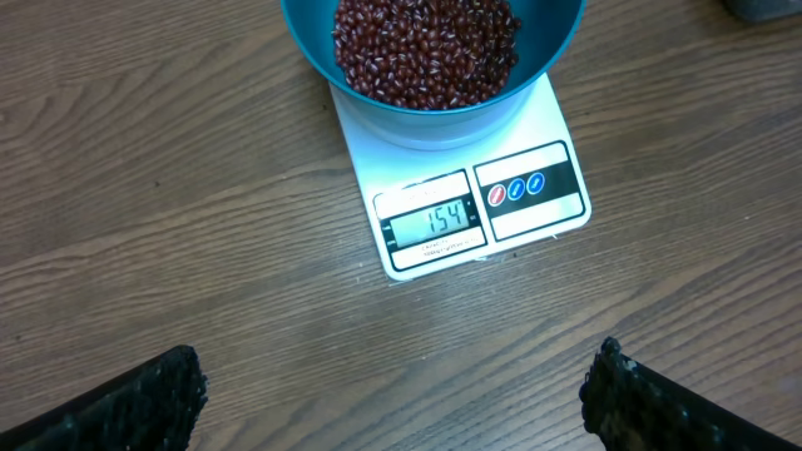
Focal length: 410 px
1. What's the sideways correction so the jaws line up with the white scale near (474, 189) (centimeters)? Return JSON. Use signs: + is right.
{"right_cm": 5.1}
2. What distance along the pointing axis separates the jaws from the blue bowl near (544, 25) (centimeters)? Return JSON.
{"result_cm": 20.7}
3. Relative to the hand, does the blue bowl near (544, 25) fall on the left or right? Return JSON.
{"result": "right"}
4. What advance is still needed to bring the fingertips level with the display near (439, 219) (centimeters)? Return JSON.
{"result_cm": 18.6}
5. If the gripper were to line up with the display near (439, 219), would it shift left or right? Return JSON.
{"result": "right"}
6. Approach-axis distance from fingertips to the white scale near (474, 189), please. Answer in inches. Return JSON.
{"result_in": 7.7}
